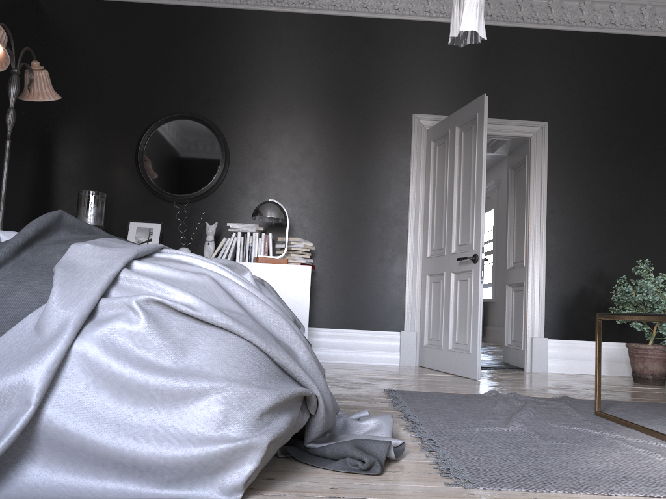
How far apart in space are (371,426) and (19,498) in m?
1.22

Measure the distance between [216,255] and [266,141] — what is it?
4.23 ft

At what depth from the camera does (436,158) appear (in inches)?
221

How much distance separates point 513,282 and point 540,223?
0.73 m

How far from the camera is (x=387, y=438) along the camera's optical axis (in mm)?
2057

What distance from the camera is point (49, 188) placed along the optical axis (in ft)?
18.6

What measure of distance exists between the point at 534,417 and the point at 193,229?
3796 mm

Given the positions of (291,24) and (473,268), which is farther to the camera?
(291,24)

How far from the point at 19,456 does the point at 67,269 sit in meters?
0.53

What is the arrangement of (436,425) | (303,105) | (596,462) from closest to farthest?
(596,462), (436,425), (303,105)

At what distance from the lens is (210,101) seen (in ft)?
19.0

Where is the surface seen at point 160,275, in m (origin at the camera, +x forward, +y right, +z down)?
(1.83, -0.54, 0.05)

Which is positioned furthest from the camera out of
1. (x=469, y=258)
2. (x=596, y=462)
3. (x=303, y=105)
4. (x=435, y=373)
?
(x=303, y=105)

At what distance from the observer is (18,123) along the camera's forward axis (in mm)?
5630

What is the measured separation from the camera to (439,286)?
17.7 ft

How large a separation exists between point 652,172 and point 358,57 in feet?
10.6

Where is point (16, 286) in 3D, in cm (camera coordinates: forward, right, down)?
(168, -92, 8)

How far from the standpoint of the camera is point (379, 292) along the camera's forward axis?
5.70 m

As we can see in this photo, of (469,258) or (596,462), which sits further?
(469,258)

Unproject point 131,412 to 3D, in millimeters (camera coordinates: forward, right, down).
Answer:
(1507, -528, 396)

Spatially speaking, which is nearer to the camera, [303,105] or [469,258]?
[469,258]

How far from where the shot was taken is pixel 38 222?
1939mm

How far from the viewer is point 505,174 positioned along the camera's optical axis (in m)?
12.0
